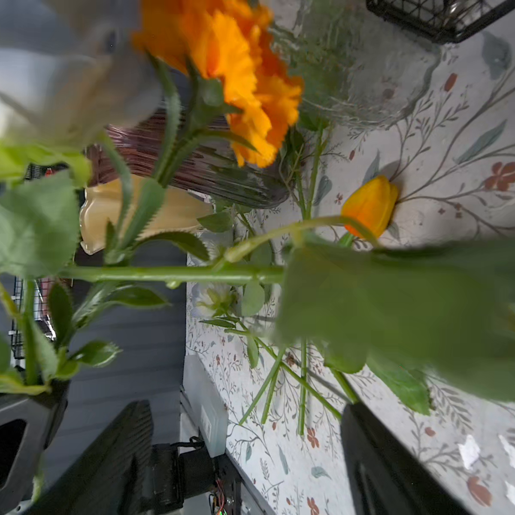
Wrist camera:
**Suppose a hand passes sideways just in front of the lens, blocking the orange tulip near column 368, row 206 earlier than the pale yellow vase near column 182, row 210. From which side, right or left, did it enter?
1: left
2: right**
2

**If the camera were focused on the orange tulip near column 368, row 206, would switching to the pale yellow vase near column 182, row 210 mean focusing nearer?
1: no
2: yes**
1

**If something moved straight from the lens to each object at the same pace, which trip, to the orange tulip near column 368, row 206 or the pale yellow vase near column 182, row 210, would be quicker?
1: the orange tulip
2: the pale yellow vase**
1

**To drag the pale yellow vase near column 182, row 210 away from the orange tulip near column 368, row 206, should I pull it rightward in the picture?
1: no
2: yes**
1

